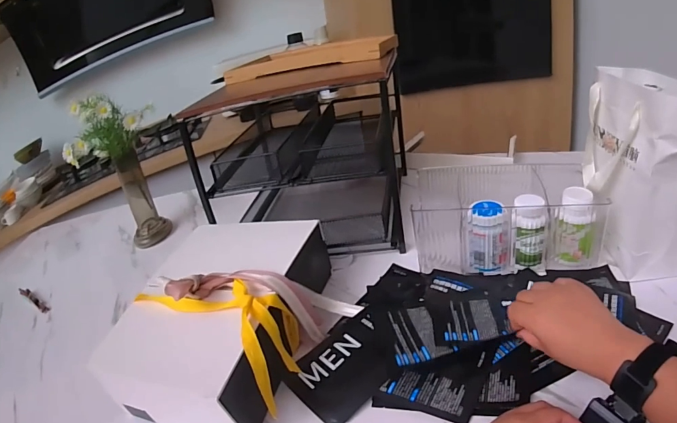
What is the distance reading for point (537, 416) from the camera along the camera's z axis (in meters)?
0.271

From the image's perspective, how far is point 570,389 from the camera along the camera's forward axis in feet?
1.115

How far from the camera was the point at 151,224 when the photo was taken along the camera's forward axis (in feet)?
2.789

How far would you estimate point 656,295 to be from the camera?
0.411m

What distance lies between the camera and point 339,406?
0.393 meters

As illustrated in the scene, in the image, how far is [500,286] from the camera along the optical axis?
486 millimetres

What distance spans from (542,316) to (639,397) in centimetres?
11.5

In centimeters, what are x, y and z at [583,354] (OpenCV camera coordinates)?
(19.6, 11.5, 28.4)

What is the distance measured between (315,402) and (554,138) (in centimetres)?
128.7

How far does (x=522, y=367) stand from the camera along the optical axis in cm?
37.7

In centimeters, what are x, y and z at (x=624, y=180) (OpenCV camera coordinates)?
(34.7, -4.9, 43.2)

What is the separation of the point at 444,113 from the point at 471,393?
1.297 meters

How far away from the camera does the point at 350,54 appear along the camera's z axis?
63.0 cm

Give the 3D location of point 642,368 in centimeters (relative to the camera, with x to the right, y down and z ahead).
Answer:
(22.6, 11.6, 23.9)

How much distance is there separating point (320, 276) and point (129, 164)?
0.521 m

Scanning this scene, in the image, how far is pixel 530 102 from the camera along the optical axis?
4.731ft
